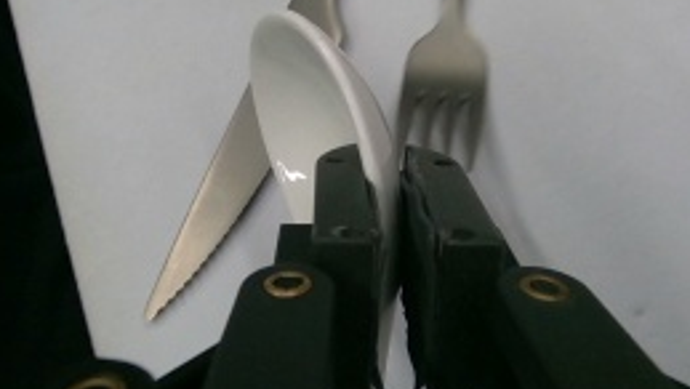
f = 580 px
what depth is the knife at
=> 15.9 cm
Where in the image do you see a fork, and how far from the camera (in cm)?
=> 446,54, 16.7 cm
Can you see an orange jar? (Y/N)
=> N
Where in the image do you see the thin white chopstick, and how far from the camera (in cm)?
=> This photo doesn't show any thin white chopstick.
